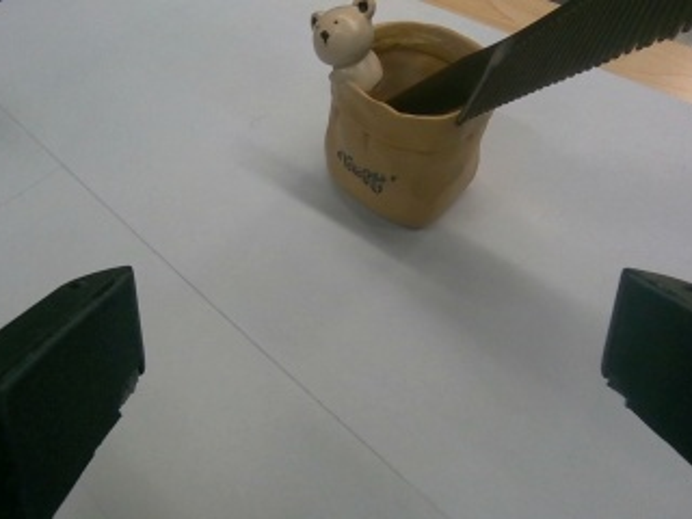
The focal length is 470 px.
The image puts the spot at 552,234 at a depth of 256 millimetres.
The spot at 671,286 sits 83 millimetres from the camera.
The actual distance between the spot at 552,234 and the spot at 344,139 is close to 122 millimetres.
Relative to the camera, the spot at 344,139 sits at a depth of 235 millimetres.
The spot at 520,282 lies at roughly 240 millimetres from the camera.
